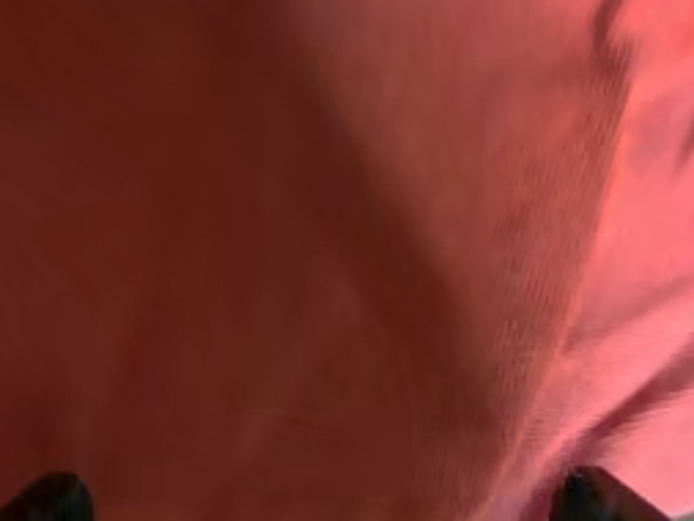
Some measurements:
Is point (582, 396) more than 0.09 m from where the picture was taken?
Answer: yes
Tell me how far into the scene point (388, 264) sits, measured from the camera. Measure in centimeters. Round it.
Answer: 12 cm
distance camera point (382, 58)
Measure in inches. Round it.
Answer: 5 in
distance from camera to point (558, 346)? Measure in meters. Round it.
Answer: 0.13 m
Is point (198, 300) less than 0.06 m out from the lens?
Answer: no
